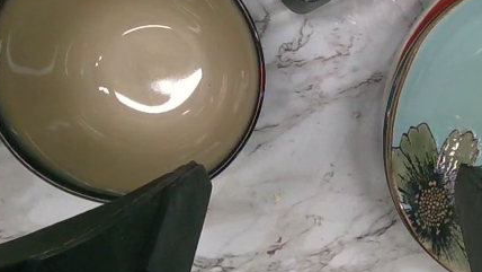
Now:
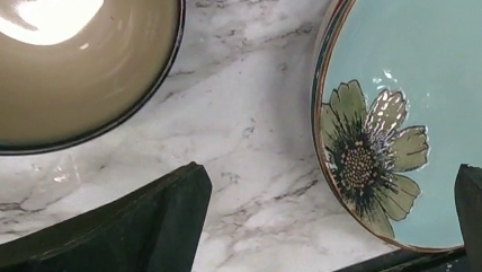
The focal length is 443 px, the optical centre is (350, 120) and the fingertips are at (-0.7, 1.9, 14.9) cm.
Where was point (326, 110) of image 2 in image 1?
[396, 153]
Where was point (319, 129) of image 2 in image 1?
[391, 171]
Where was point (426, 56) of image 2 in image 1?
out of view
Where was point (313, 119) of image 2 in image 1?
[385, 162]
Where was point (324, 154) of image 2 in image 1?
[398, 195]
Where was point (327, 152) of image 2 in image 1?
[400, 193]
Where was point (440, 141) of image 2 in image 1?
out of view
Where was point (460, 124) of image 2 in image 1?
out of view
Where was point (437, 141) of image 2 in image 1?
out of view
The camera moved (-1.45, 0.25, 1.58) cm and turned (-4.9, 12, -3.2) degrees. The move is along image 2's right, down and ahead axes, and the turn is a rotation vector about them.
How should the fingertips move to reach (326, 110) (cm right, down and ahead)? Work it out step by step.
Match in image 1: (396, 153)
Lens distortion: small
Corrected for the turn = (396, 153) rotated by (4.9, -12, 3.2) degrees = (302, 115)
Disparity in x = 302 - 326 = -24 px
Pixels from centre = 302 - 350 = -48 px
Depth = (focal length * move right - pixels from centre * move ahead) / disparity = (443 * (-1.45) - (-48) * 1.58) / (-24) = (-642.35 - (-75.84)) / (-24) = -566.51 / (-24) = 23.6 cm
Right of the camera = (x - centre x) * depth / focal length = (326 - 350) * 23.6 / 443 = -1.3 cm
Down from the camera = (y - centre y) * depth / focal length = (110 - 120) * 23.6 / 443 = -0.5 cm
From the fingertips = (right, down, depth) - fingertips = (-1.3, -0.5, 23.6) - (-0.7, 1.9, 14.9) = (-0.6, -2.4, 8.7) cm
Between the fingers? no
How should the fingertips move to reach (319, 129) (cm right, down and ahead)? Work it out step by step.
Match in image 1: (391, 171)
Lens distortion: small
Corrected for the turn = (391, 171) rotated by (4.9, -12, 3.2) degrees = (296, 132)
Disparity in x = 296 - 319 = -23 px
Pixels from centre = 296 - 350 = -54 px
Depth = (focal length * move right - pixels from centre * move ahead) / disparity = (443 * (-1.45) - (-54) * 1.58) / (-23) = (-642.35 - (-85.32)) / (-23) = -557.03 / (-23) = 24.2 cm
Right of the camera = (x - centre x) * depth / focal length = (319 - 350) * 24.2 / 443 = -1.7 cm
Down from the camera = (y - centre y) * depth / focal length = (129 - 120) * 24.2 / 443 = 0.5 cm
From the fingertips = (right, down, depth) - fingertips = (-1.7, 0.5, 24.2) - (-0.7, 1.9, 14.9) = (-1.0, -1.4, 9.3) cm
Between the fingers? no
